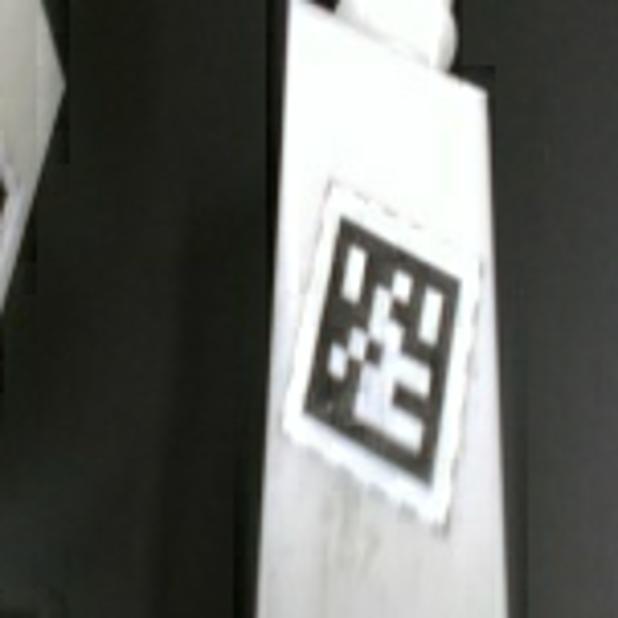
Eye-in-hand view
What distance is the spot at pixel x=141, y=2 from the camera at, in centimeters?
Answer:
~15.4 cm.
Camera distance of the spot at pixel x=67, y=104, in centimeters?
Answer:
~14.6 cm.
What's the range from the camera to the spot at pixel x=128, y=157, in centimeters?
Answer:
~14.4 cm.
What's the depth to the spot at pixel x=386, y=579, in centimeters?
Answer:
~8.9 cm.
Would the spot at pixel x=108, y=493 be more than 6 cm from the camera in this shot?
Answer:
Yes.
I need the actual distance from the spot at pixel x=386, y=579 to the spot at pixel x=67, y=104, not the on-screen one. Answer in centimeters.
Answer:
~9.9 cm.
